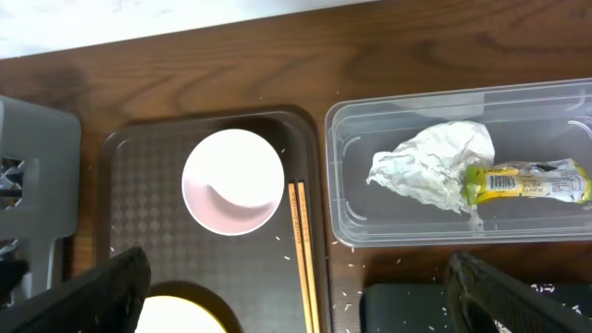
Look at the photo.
Q1. check: width of the pink bowl located at <233, 170> < 7 centimetres? True or false?
A1. false

